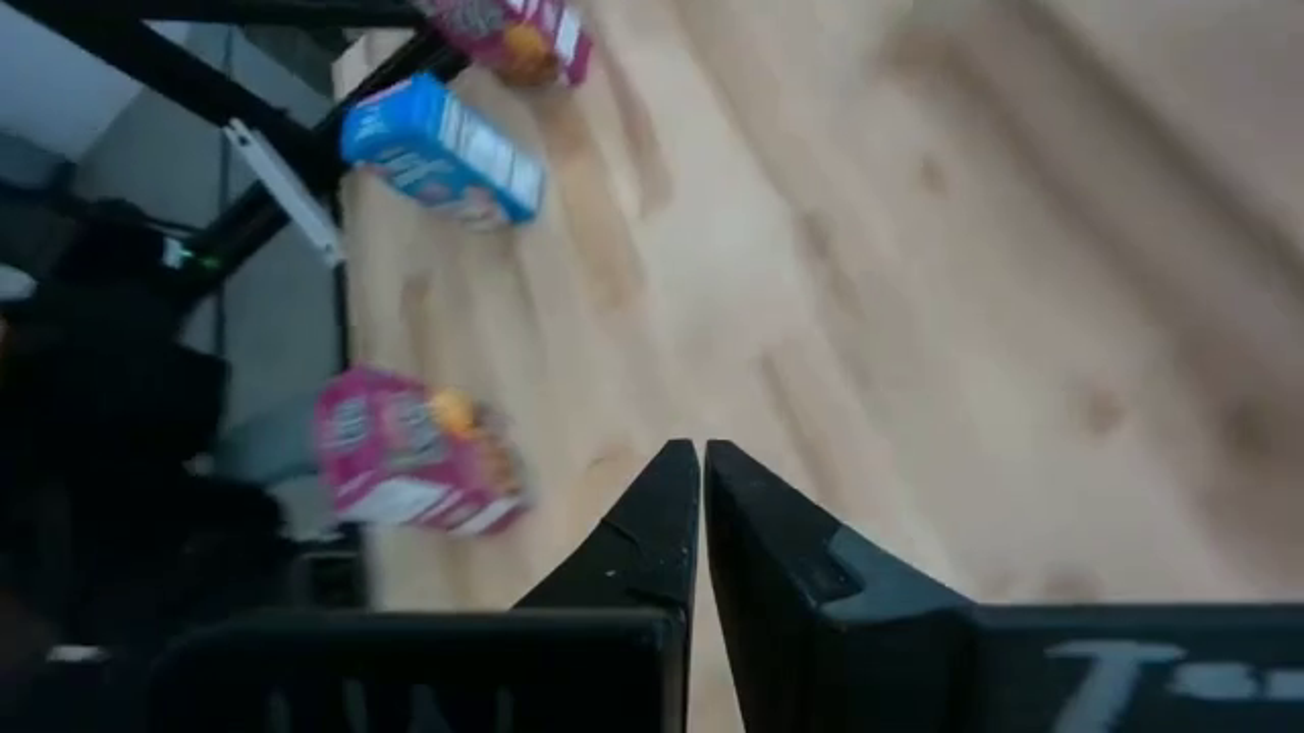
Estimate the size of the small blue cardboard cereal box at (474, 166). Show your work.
True size ≈ 13.4 cm
Opposite edges: (359, 102), (538, 202)
Apparent size = √((538 - 359)² + (202 - 102)²) = 205 px
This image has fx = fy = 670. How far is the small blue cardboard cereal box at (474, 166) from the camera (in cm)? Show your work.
Distance = focal length · true size / apparent size = 670 · 13.4 / 205 = 43.8 cm
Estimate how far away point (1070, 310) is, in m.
0.29
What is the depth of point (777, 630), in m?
0.07
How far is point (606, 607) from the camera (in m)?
0.06
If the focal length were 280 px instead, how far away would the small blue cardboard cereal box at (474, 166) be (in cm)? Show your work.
Distance = focal length · true size / apparent size = 280 · 13.4 / 205 = 18.3 cm
